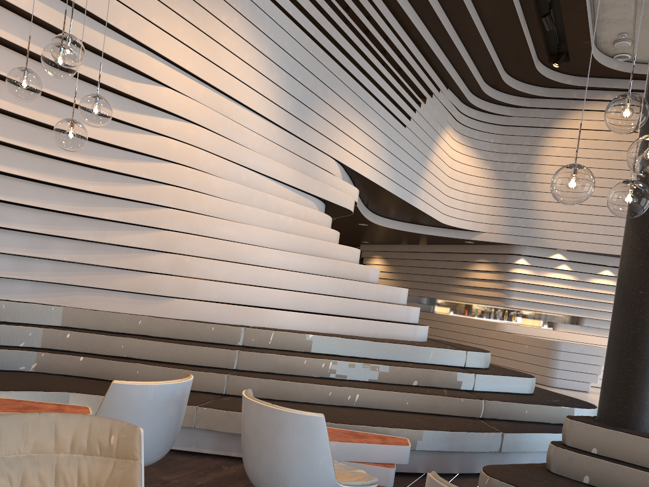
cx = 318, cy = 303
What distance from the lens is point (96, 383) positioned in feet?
13.9

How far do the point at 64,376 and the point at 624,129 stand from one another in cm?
403

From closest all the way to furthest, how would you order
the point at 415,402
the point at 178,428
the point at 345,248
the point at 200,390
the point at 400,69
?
the point at 178,428 → the point at 200,390 → the point at 415,402 → the point at 345,248 → the point at 400,69

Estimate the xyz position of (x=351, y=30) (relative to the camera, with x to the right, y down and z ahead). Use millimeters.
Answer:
(412, -3364, 6883)

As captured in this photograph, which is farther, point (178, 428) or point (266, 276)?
point (266, 276)

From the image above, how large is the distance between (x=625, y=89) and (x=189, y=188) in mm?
9510

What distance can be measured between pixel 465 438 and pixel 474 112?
334 inches

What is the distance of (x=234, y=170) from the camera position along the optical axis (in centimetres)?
507

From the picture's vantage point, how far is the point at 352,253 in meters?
5.95

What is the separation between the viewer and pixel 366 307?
5.50 metres

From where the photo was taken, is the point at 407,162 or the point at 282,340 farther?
the point at 407,162

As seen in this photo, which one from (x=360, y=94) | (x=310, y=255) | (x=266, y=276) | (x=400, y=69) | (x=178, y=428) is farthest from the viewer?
(x=400, y=69)

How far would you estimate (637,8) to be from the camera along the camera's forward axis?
8443 millimetres

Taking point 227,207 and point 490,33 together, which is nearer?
point 227,207

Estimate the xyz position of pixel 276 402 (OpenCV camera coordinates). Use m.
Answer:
(-0.33, 0.78, 4.41)

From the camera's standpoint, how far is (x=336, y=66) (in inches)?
255

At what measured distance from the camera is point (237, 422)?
157 inches

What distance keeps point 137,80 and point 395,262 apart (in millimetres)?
11060

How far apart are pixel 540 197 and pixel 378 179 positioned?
474 cm

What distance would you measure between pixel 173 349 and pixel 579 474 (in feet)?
9.95

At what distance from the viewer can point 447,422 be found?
179 inches

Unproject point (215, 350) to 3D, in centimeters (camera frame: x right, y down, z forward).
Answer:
(-83, 38, 454)

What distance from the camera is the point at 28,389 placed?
3.82 m
